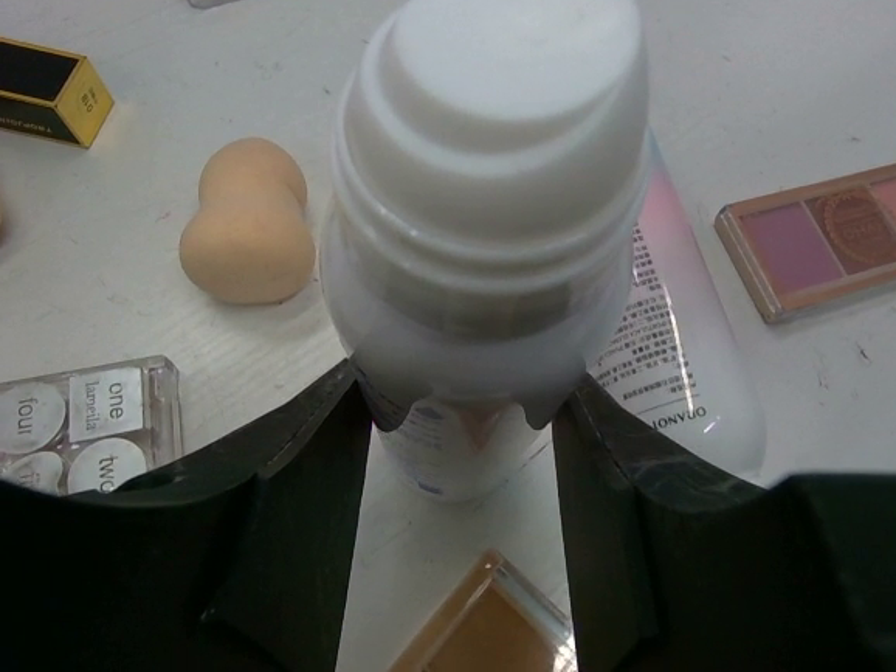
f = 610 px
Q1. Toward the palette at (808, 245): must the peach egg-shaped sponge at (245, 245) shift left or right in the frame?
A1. Right.

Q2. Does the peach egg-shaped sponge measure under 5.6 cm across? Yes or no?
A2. Yes.

